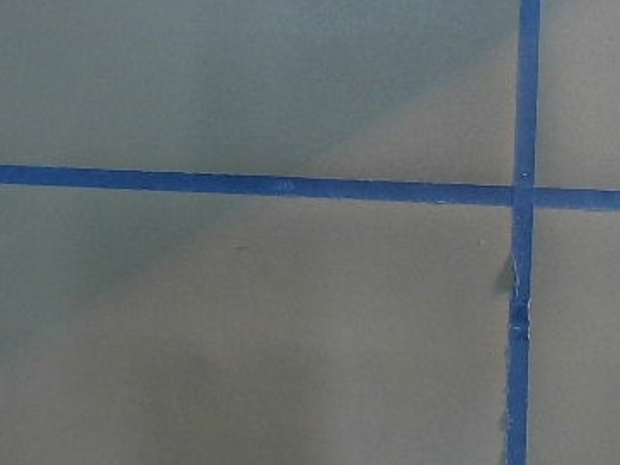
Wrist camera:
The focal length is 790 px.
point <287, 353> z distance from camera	15.7 inches.
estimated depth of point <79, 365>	16.0 inches.
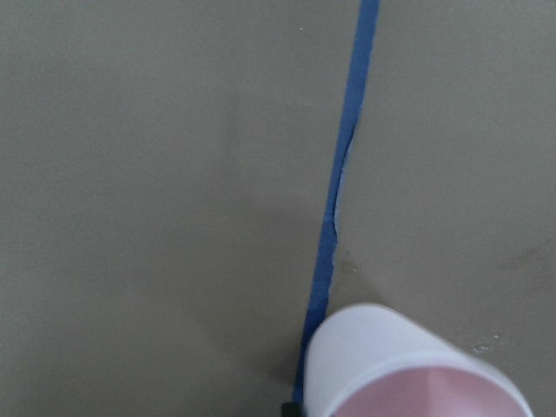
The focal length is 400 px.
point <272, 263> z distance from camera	8.1 inches.
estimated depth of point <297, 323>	8.2 inches.
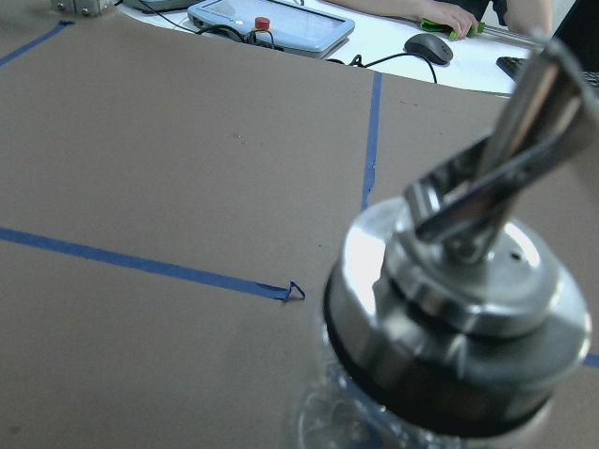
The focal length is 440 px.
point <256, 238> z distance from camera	12.7 inches.
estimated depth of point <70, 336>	9.6 inches.
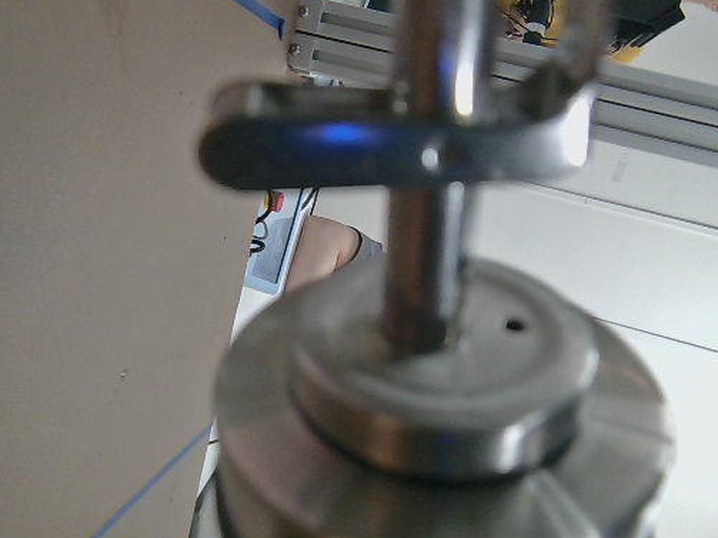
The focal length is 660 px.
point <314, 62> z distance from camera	23.0 inches.
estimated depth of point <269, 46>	21.5 inches.
